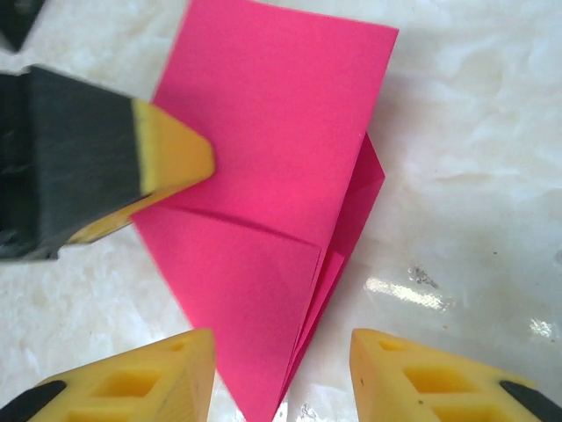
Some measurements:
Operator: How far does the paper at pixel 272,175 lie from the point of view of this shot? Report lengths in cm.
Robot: 13.9 cm.
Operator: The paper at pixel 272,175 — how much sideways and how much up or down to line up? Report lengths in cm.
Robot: 0.4 cm to the left and 2.6 cm up.
